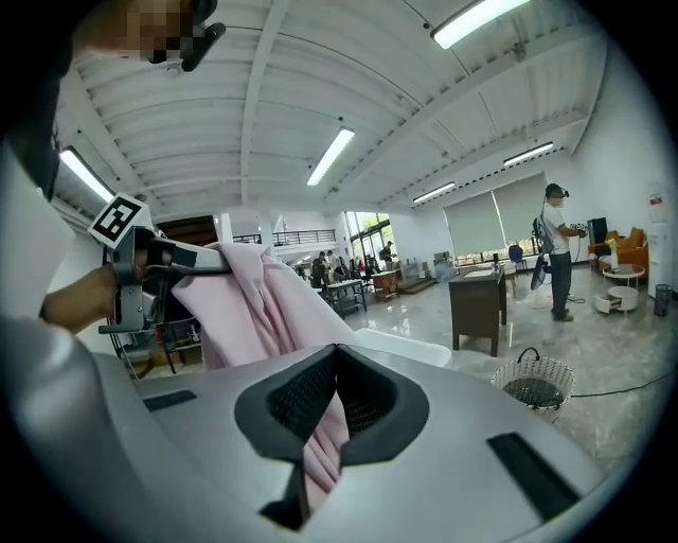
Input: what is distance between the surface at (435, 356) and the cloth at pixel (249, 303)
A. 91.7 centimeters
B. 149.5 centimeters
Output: A.
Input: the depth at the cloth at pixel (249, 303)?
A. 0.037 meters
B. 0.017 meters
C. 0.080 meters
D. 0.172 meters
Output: D.
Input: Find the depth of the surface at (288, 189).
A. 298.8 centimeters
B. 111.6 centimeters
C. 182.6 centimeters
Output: A.
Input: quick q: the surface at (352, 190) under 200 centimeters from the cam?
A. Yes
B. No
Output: B.
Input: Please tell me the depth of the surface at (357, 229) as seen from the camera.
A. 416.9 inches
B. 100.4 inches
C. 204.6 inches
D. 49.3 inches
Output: C.
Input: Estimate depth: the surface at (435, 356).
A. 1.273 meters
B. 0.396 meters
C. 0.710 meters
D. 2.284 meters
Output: C.
